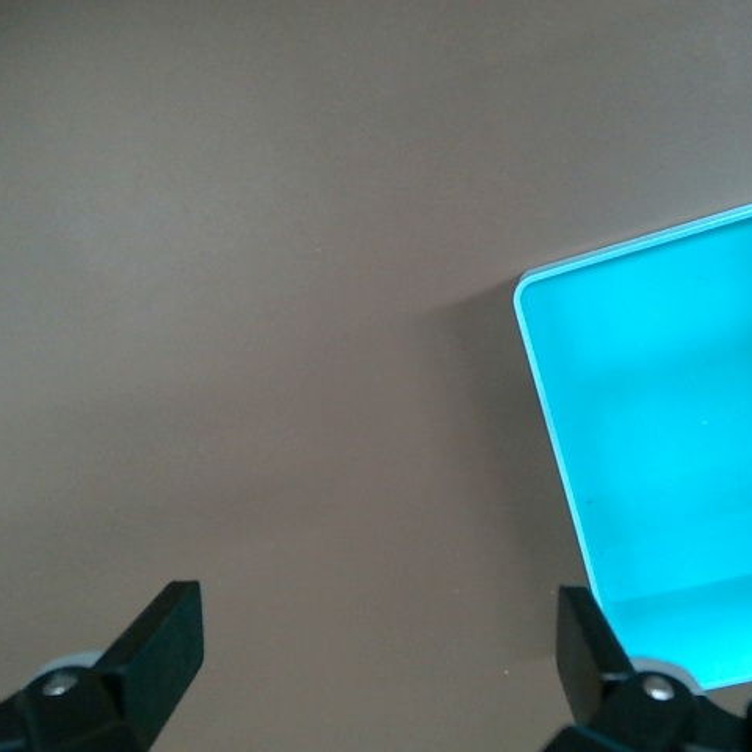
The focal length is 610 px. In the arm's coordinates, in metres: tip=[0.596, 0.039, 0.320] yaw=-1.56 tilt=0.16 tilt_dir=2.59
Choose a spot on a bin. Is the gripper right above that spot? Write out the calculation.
Bin: at (704, 470)
Spot straight below the gripper: (442, 353)
Offset right in the image ≈ 0.210 m
Offset up in the image ≈ -0.097 m
Image right, in the arm's axes = (cos(yaw), sin(yaw)) = (cos(-1.56), sin(-1.56)) = (0.011, -1.000)
Image up, in the arm's axes = (-sin(yaw), cos(yaw)) = (1.000, 0.011)
Move = offset right × image right + offset up × image up = 0.210 × (0.011, -1.000) + (-0.097) × (1.000, 0.011) = (-0.095, -0.211) m
Goal = tip + move = (0.596, 0.039) + (-0.095, -0.211) = (0.501, -0.172) m
Length of the move = √((-0.095)² + (-0.211)²) = 0.231 m
Lined up (within 0.02 m)? 0.231 ≥ 0.02, so no
